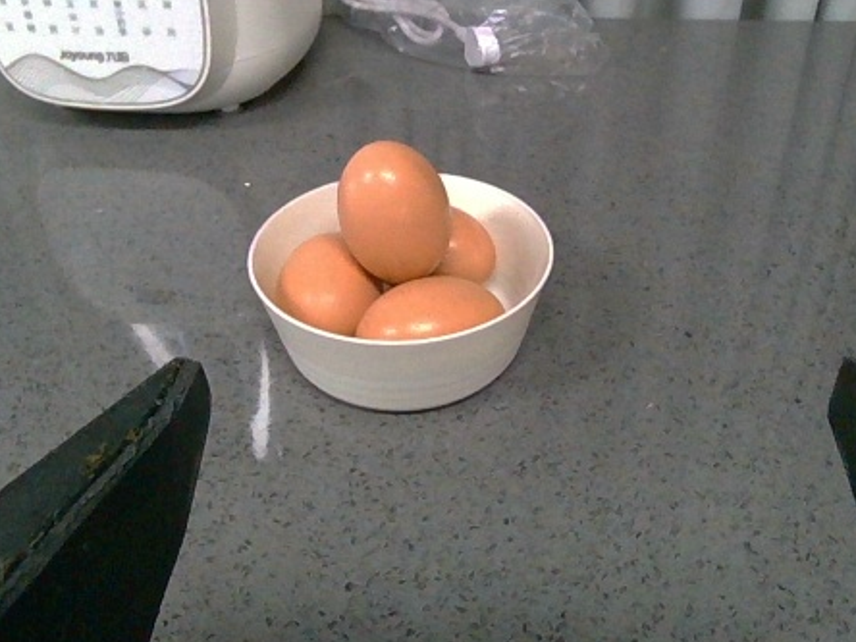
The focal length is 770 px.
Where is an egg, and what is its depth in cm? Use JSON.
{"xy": [392, 193], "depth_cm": 28.0}
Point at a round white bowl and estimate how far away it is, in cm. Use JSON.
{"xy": [438, 371], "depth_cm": 27.2}
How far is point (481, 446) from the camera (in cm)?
27.6
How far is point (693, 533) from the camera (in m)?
0.24
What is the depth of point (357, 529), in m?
0.25
